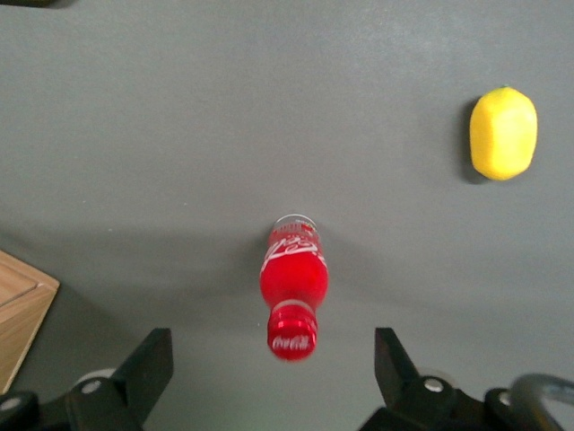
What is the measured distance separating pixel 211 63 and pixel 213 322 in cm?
27.0

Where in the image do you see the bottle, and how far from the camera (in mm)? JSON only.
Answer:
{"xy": [294, 287], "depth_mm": 218}

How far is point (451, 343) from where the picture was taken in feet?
1.273

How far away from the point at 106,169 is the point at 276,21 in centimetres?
22.0

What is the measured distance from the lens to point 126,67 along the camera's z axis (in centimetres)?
32.5

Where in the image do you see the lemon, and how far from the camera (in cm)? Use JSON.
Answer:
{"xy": [503, 134], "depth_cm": 29.4}

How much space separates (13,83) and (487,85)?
1.490 feet

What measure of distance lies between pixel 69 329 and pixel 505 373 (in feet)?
1.648

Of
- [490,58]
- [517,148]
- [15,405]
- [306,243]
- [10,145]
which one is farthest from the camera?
[10,145]

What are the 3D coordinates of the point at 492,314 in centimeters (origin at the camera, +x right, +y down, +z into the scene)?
(22.3, 11.0, 38.0)

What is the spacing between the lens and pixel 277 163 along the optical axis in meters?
0.345

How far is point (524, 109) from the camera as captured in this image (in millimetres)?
289

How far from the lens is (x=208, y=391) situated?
40.4 centimetres

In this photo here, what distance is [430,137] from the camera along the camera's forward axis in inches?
13.31

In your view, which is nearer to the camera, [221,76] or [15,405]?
[15,405]

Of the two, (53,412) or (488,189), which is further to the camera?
(488,189)

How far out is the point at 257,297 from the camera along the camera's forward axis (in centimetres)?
37.7

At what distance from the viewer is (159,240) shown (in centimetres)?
36.3

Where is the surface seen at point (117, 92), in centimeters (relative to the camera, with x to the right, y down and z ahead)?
(-16.8, -11.8, 33.0)
